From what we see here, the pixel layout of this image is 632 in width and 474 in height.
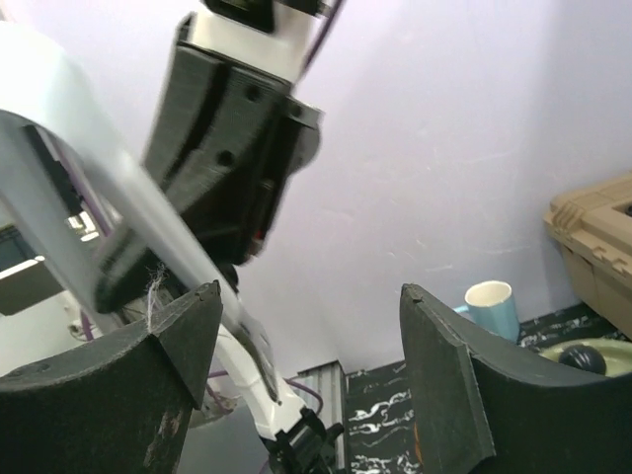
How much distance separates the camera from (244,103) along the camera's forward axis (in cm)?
19.5

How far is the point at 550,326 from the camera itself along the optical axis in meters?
0.79

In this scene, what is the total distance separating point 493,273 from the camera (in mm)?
853

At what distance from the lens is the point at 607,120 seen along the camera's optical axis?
755 millimetres

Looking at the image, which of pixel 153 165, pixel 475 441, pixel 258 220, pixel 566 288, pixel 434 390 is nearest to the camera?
pixel 475 441

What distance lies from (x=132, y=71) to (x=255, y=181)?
0.68 meters

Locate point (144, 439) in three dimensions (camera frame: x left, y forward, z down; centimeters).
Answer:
(3.5, 8.9, 4.2)

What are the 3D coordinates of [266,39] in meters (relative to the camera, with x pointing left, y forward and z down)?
(0.024, 0.208, -0.096)

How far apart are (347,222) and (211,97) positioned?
2.101 ft

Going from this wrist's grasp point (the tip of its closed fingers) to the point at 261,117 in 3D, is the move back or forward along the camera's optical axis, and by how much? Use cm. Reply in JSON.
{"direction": "forward", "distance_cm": 4.6}

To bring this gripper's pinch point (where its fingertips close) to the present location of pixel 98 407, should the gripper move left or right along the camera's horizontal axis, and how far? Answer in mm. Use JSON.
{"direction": "left", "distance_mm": 33}

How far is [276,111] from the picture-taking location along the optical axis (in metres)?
0.20

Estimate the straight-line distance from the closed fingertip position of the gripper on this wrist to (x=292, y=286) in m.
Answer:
0.73

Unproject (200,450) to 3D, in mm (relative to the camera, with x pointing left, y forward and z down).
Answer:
(227, 844, 422)

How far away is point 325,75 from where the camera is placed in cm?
74.7

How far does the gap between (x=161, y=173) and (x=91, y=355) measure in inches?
4.76

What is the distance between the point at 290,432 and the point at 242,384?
0.10 m

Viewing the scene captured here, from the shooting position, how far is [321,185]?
0.81m

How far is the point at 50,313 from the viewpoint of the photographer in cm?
273.7

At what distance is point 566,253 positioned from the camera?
779 mm

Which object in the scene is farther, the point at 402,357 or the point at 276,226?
the point at 402,357

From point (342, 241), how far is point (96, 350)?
0.76m

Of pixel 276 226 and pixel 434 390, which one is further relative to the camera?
pixel 276 226

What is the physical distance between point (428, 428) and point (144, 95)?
0.81m

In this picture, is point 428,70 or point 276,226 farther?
point 276,226

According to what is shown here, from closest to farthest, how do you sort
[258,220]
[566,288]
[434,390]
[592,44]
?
[434,390] → [258,220] → [592,44] → [566,288]

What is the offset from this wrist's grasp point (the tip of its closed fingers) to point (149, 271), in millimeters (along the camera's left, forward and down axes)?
(65, 27, -5)
